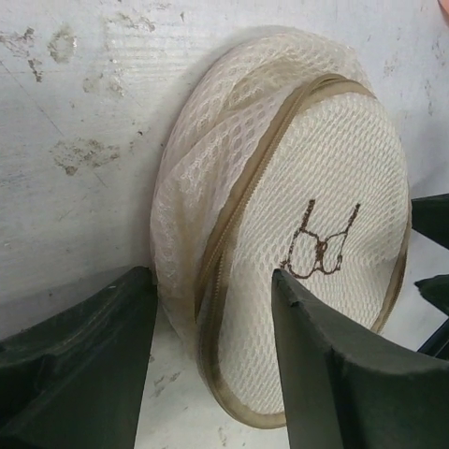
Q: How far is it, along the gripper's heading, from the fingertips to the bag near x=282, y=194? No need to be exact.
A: Roughly 3cm.
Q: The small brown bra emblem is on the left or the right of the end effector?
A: Right.
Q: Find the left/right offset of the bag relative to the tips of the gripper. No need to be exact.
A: Right 3cm.
